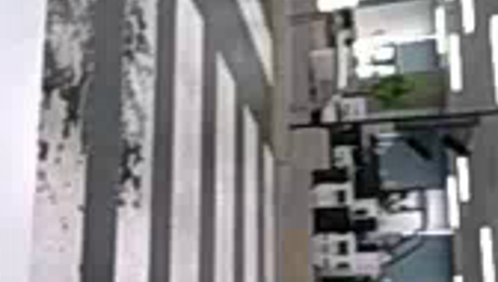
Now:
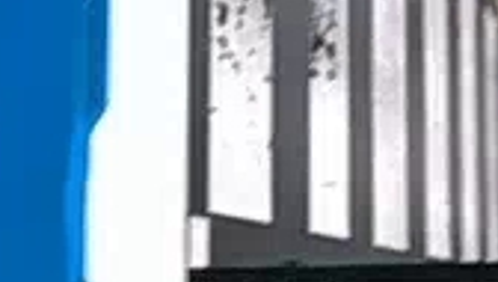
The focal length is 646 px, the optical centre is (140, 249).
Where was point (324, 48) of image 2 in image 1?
[131, 181]
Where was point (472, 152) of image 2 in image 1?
[253, 268]
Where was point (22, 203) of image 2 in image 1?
out of view
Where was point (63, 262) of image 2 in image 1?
out of view
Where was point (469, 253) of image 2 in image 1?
out of view
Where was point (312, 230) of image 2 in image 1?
out of view
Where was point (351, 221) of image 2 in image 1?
out of view
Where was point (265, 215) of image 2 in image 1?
out of view
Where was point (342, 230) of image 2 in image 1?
out of view
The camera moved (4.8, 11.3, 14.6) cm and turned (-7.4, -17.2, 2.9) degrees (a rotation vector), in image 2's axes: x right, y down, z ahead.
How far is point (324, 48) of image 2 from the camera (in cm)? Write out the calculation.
In image 1: (131, 181)
Lens distortion: small
With the camera's turn undone = (131, 181) rotated by (7.4, 17.2, -2.9) degrees = (326, 85)
Parallax in y = 85 - 48 = 37 px
Pixels from centre = 85 - 249 = -164 px
Depth = (focal length * move down - pixels from centre * move ahead) / parallax = (646 * 11.3 - (-164) * 14.6) / 37 = (7299.8 - (-2394.4)) / 37 = 9694.2 / 37 = 262.0 cm
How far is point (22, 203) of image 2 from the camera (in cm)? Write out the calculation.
In image 1: out of view, so can't triangulate
Depth: about 30.6 cm
